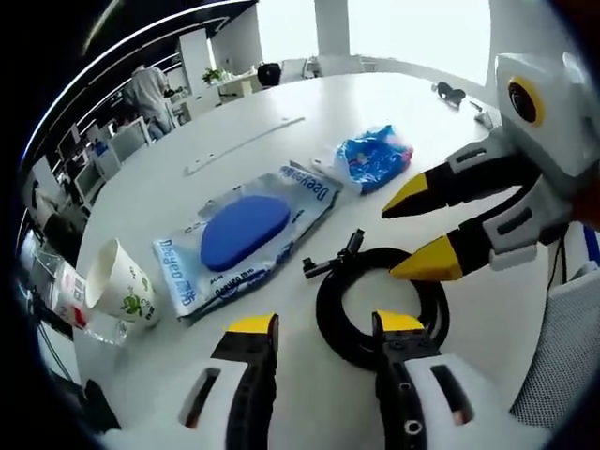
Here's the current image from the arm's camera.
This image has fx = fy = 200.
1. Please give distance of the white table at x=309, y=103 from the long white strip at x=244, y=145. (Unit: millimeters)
Just about 293 millimeters.
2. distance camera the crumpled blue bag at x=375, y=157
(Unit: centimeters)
It's about 26.1 centimeters away.
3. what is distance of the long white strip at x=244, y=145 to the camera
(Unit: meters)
I'd say 0.355 meters.
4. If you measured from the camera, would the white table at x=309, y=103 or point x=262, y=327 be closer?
That's point x=262, y=327.
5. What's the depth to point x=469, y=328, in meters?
I'd say 0.123 meters.
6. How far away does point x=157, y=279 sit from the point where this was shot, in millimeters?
About 175 millimeters from the camera.
